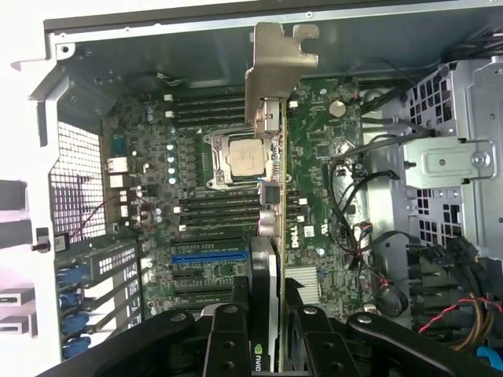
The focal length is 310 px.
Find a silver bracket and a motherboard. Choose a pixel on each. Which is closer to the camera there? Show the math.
Silver bracket: at (437, 162), depth ~ 29.3 cm
Motherboard: at (185, 151), depth ~ 37.7 cm
Comparison: 29.3 < 37.7
Closer to the camera: silver bracket
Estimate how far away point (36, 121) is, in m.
0.25
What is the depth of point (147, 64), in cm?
30.3
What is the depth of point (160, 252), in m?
0.38
